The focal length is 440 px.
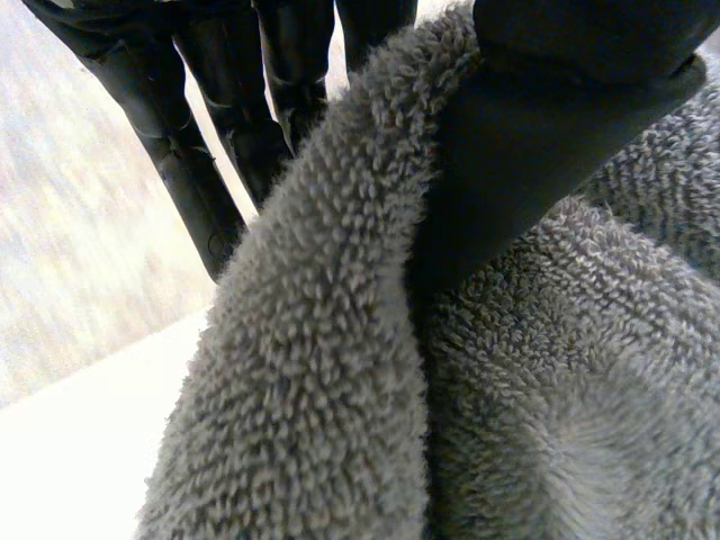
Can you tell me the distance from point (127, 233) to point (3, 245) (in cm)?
13.4

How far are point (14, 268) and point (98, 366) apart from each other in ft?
0.53

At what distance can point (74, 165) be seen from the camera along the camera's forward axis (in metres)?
0.54

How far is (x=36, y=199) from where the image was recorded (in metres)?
0.53

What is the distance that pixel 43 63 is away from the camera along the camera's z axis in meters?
0.51

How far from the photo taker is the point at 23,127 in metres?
0.51

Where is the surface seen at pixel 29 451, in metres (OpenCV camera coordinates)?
(-0.347, 0.187, 0.458)

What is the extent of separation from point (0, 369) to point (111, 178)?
279mm

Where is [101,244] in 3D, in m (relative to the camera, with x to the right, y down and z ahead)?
(-0.337, -0.038, 0.570)

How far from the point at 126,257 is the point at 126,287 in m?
0.04

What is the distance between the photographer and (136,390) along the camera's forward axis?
500mm

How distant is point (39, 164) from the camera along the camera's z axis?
52.4 cm

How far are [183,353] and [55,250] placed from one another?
0.21 m

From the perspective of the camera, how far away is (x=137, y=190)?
574 mm

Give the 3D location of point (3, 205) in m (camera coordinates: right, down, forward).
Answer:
(-0.423, -0.081, 0.518)

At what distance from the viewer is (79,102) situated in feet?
1.73

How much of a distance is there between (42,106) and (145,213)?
16.2cm

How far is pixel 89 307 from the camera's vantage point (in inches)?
22.79
